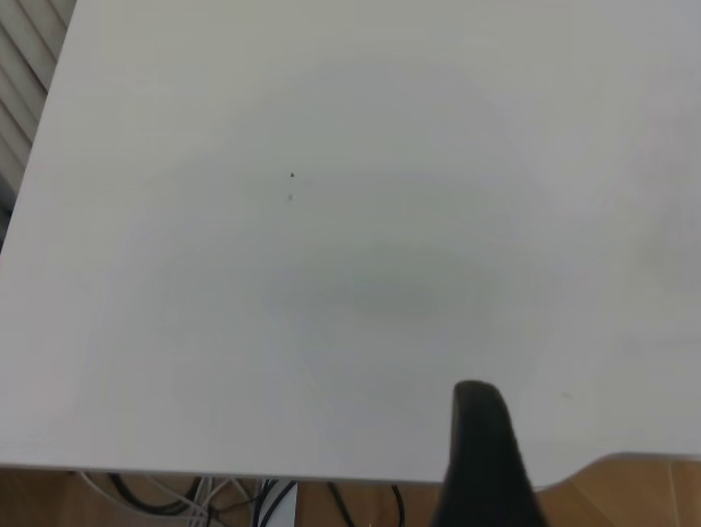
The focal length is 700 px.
### What's the distance from my viewpoint to the spot at <499, 354>?
1. 78 in 2. 20 in 3. 39 in 4. 10 in
2

### What's the camera depth reading for the spot at <18, 494>?
1. 500 in 2. 235 in 3. 110 in 4. 52 in
4

### Measured from the camera, is the spot at <121, 131> farther than the spot at <168, 445>?
1. No 2. Yes
2

### Please report the distance between the lens and the spot at <291, 464>.
1. 9 in 2. 19 in 3. 2 in 4. 4 in
2

### what is distance of the spot at <238, 451> to the camera
1. 12 in 2. 19 in
2

### Camera distance of the spot at <71, 335>?
1. 20 in 2. 12 in
1

### How distant is the spot at <71, 335> from the spot at <121, 131>?
1. 7 in 2. 14 in
1

